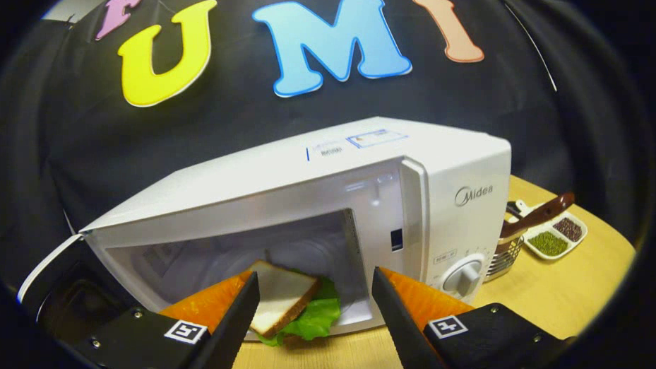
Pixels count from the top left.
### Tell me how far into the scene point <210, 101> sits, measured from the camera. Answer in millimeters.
approximately 429 mm

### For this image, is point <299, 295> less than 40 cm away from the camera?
yes

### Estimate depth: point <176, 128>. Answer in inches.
approximately 17.0 in

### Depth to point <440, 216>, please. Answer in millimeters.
approximately 126 mm

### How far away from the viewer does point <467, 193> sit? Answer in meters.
approximately 0.123 m

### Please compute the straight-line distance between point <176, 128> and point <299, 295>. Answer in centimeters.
approximately 48.2 cm

